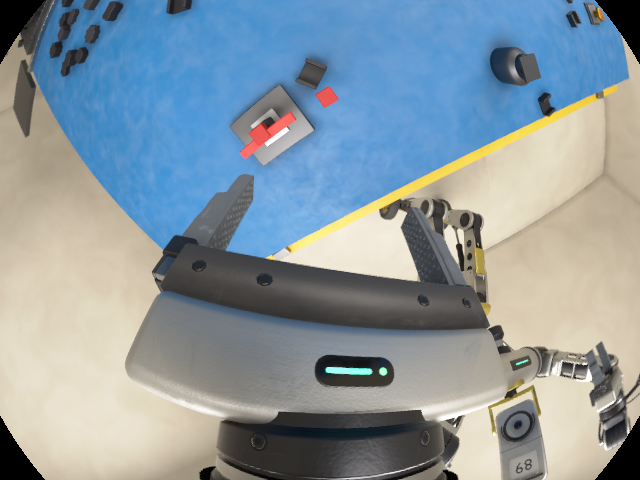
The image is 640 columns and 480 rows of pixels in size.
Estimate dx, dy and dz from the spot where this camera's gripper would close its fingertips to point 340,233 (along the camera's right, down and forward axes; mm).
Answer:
(133, -18, 1363)

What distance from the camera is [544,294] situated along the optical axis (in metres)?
0.957

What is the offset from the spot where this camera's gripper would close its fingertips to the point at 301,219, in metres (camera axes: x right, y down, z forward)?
(-0.056, -0.026, 0.409)

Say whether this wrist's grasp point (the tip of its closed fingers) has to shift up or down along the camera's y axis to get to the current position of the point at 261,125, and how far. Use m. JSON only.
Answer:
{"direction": "up", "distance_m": 0.167}

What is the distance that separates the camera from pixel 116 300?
43.87 inches

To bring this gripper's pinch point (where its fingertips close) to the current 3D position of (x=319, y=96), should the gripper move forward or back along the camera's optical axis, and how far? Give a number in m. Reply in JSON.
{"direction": "forward", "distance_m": 0.146}

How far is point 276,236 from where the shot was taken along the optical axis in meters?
0.598

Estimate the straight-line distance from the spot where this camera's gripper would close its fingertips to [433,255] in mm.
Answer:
76

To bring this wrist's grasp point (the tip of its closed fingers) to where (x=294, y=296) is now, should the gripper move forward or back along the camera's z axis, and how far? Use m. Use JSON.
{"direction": "back", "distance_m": 0.092}

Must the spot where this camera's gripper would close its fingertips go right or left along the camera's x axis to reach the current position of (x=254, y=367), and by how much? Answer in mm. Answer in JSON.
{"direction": "left", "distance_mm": 23}

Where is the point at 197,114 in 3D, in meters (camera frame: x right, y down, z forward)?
(-0.275, -0.281, 0.384)

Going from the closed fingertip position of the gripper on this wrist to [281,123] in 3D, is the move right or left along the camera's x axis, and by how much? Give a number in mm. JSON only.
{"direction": "left", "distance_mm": 73}

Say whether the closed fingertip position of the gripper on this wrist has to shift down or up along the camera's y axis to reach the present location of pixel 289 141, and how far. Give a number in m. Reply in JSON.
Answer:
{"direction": "up", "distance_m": 0.175}

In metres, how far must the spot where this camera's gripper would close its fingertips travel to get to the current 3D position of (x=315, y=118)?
0.332

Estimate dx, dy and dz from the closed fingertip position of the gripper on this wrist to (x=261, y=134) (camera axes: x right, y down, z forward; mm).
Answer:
(-109, -154, 188)

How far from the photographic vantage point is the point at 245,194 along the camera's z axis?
0.128 metres

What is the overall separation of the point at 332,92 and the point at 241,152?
0.192 metres

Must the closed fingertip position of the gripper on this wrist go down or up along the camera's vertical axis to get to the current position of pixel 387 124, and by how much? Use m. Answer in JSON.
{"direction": "up", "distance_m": 0.212}
